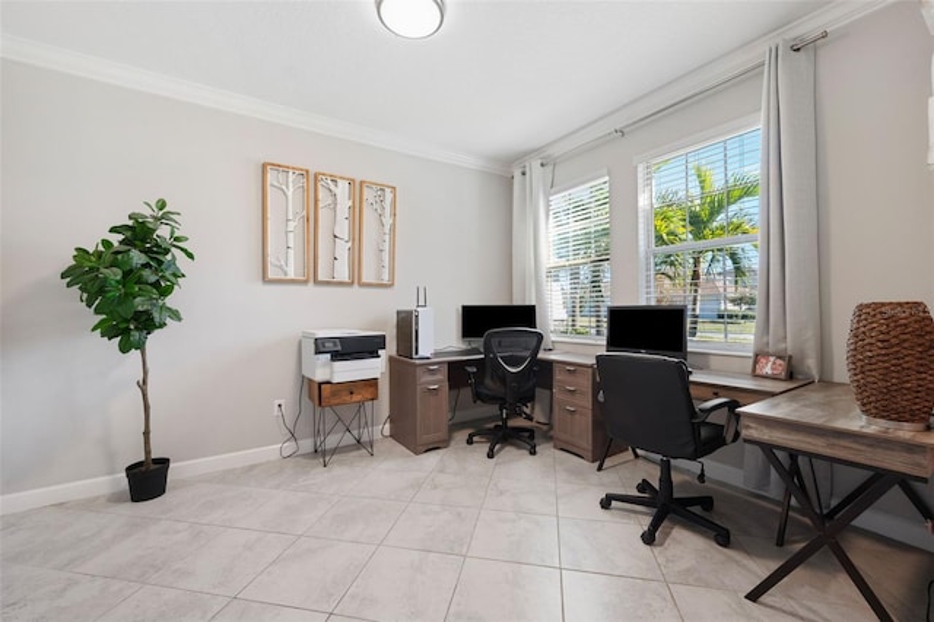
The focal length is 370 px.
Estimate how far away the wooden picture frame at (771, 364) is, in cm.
224.2
